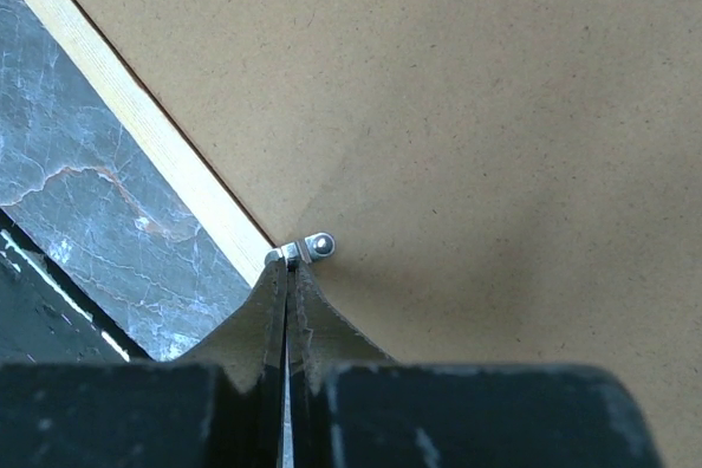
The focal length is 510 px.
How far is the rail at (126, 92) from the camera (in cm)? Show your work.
Actual size: about 1.4 cm
Edge pixels: (108, 107), (139, 83)
Size in the image = sqrt((139 - 108)^2 + (107 - 83)^2) = 39 px
Distance = focal length * actual size / size in the image = 510 * 1.4 / 39 = 18.3 cm
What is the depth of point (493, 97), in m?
0.143
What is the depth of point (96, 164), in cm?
20.1
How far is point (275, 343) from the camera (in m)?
0.087
